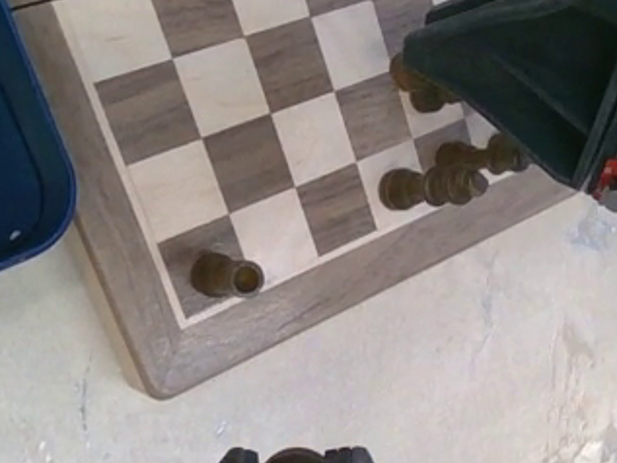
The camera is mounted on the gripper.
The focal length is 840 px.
Looking through the camera, pixel x=516, y=45 is about 0.27 meters away.
The range from the camera to pixel x=197, y=345 is 0.31 meters.
The z-distance from the camera to pixel x=614, y=318 is 0.46 meters.
The distance between the lens and pixel x=269, y=76 is 0.33 meters.
Of pixel x=580, y=242 and pixel x=220, y=106, the shallower in depth is pixel x=220, y=106.
The estimated depth of pixel x=409, y=57 from the camera is 0.30 meters.
Pixel x=409, y=57 lies at a distance from pixel x=269, y=76 of about 0.06 meters.
